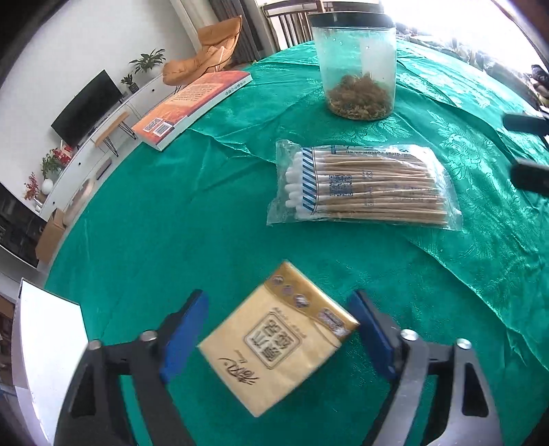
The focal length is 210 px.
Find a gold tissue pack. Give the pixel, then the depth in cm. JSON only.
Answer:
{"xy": [280, 338], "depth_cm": 9.5}

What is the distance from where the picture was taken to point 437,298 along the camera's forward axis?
10.1cm

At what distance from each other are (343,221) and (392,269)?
4.8 centimetres

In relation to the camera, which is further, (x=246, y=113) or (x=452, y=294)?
(x=246, y=113)

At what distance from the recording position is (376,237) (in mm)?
131

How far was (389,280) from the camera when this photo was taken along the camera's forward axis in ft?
0.38

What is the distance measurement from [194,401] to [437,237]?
8.13 inches

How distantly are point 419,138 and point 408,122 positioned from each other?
0.03 meters

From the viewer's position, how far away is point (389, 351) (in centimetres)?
6.4

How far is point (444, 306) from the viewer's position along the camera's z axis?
97 millimetres

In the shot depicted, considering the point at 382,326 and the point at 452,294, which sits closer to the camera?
the point at 382,326

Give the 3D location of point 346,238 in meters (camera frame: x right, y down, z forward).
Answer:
(0.046, 0.002, 0.136)

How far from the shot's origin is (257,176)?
18.2 centimetres

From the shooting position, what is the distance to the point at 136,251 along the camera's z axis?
0.18 metres

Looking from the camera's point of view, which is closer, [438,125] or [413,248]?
[413,248]

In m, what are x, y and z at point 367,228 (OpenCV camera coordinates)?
(0.061, -0.005, 0.135)

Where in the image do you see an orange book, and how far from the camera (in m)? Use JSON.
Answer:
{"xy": [192, 106], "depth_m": 0.267}

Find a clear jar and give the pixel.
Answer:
[357,65]

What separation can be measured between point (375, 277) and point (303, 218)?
0.197ft

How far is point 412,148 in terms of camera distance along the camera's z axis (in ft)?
0.41

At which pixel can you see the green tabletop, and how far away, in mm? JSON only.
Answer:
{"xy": [172, 220], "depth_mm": 189}
